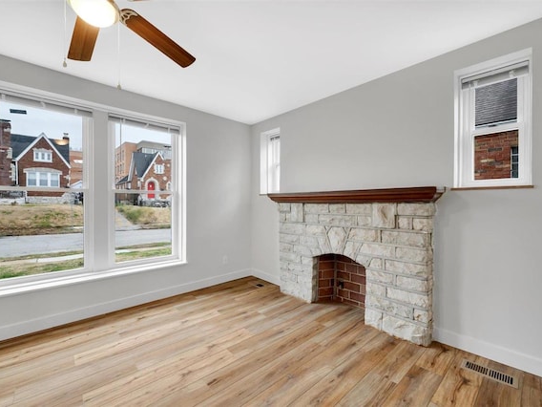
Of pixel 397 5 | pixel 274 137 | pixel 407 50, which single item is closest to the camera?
pixel 397 5

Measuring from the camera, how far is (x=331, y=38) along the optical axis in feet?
6.82

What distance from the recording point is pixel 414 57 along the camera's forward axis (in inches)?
93.6

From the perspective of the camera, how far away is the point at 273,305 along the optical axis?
10.2 feet

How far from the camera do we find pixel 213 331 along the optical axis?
2.50m

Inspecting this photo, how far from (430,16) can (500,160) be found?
4.17 ft

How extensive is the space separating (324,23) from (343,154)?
4.84 ft

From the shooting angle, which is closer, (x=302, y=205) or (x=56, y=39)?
(x=56, y=39)

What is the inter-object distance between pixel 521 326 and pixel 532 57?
6.60 feet

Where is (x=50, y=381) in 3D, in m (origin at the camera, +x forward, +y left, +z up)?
(1.78, 1.59, -1.28)

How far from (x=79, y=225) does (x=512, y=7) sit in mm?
4264

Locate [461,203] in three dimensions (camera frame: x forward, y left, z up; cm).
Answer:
(223, -163, 0)

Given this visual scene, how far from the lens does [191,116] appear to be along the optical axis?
11.7 feet

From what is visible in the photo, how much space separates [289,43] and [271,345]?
2.62 metres

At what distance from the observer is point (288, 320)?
2.73 m

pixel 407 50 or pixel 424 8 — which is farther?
pixel 407 50

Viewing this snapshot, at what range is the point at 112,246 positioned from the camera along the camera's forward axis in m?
2.99

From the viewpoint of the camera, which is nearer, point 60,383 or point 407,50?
point 60,383

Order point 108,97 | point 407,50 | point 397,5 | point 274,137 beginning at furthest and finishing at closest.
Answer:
point 274,137 > point 108,97 > point 407,50 > point 397,5

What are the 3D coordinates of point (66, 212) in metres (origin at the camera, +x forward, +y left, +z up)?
(2.72, 2.25, -0.10)

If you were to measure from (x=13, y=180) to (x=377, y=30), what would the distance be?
356 cm

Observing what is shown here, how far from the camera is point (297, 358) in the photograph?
2.09 m

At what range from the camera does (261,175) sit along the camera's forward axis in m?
4.21
